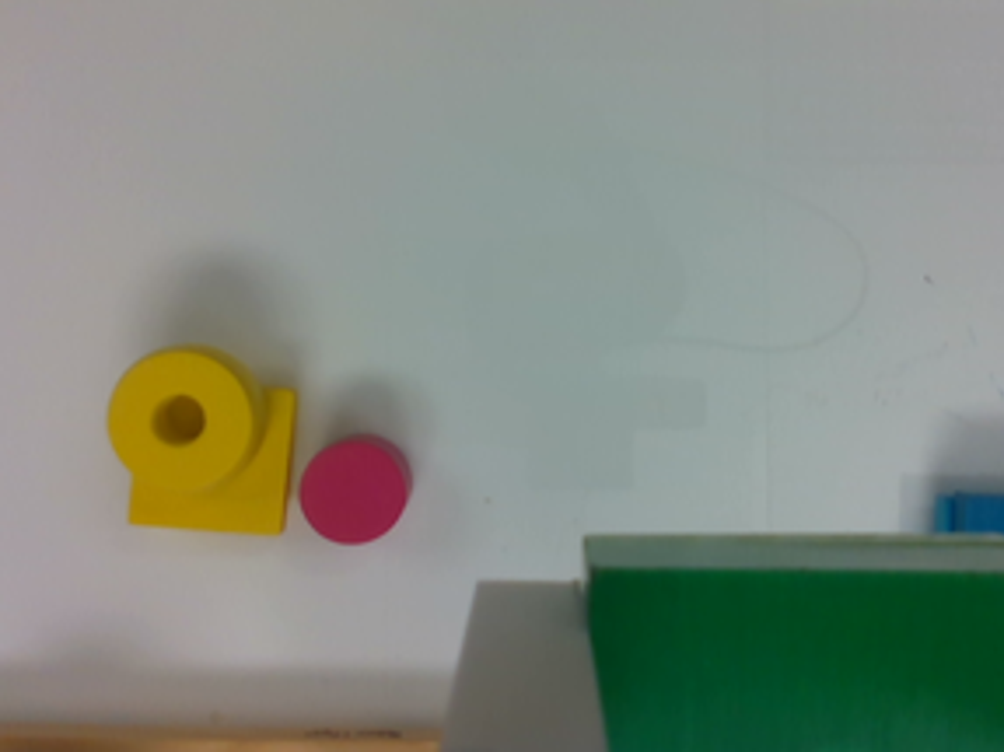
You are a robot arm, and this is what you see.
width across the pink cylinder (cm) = 3.4
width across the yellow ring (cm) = 4.6
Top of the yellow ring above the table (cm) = 3.8
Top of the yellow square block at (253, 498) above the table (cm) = 1.9
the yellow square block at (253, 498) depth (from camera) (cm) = 35.9
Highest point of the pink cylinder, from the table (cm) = 2.5
